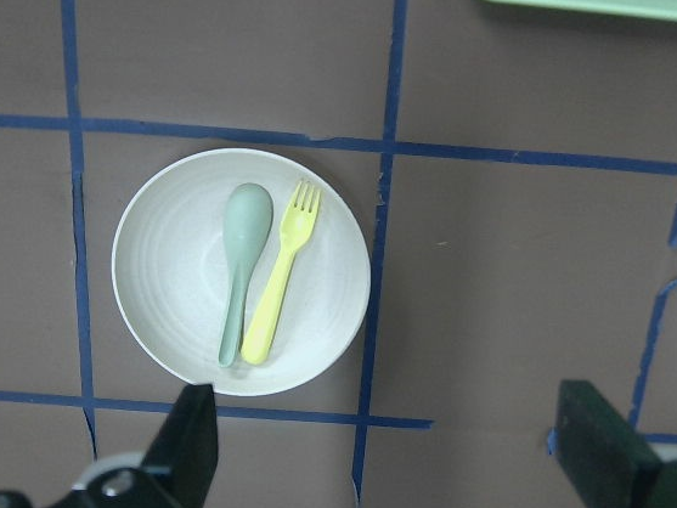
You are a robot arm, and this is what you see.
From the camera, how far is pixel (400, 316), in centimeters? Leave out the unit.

47.8

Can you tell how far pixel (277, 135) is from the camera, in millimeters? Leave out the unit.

440

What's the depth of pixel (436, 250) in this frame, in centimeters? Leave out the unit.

46.3

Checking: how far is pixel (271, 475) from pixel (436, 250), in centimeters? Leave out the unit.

25.4

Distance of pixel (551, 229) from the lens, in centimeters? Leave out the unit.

45.9

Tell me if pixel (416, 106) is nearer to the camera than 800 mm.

Yes

